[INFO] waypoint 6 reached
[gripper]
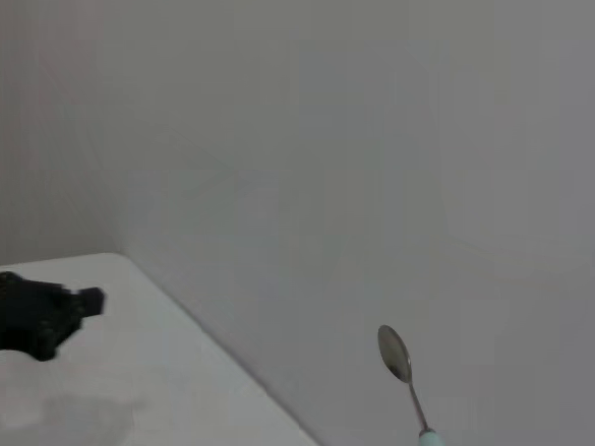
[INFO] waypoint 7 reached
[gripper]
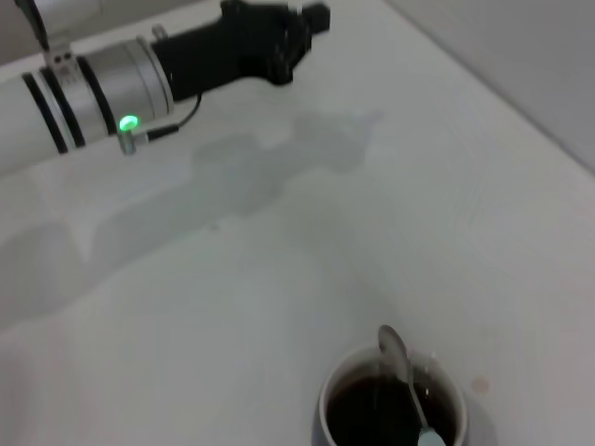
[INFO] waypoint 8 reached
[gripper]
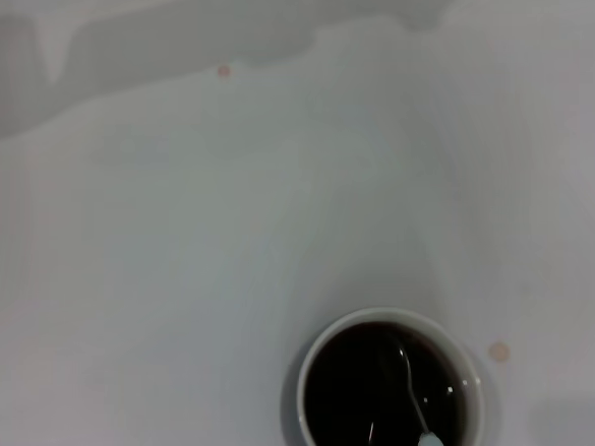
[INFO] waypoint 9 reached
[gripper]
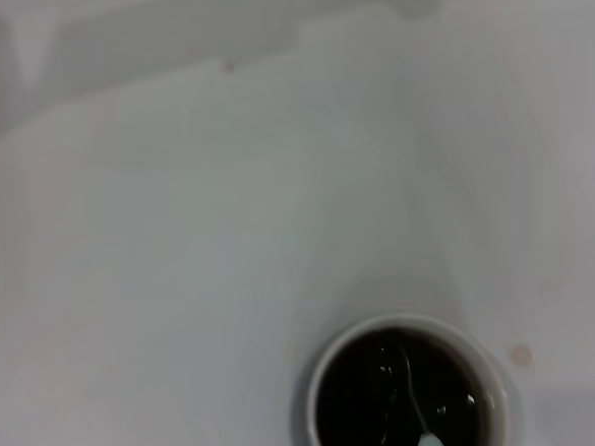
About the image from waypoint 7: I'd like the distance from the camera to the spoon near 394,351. It's roughly 0.366 m from the lens.
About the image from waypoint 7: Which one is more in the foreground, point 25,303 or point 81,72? Point 81,72, I think.
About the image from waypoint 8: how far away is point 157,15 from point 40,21 Best guess: 0.077 m.
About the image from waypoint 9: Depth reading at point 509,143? Point 509,143 sits about 0.377 m away.
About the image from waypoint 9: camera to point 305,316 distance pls Close to 0.337 m.
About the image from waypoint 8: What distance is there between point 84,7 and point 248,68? About 0.121 m.
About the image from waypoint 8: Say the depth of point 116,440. Looks like 0.329 m.
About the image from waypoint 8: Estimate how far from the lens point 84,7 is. Somewhere near 0.426 m.
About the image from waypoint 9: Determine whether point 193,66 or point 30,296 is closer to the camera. Point 30,296, it seems.
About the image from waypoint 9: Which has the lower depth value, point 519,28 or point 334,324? That would be point 334,324.
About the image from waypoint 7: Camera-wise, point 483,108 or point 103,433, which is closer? Closer: point 103,433
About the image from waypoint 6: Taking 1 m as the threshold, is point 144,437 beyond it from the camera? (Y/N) N.
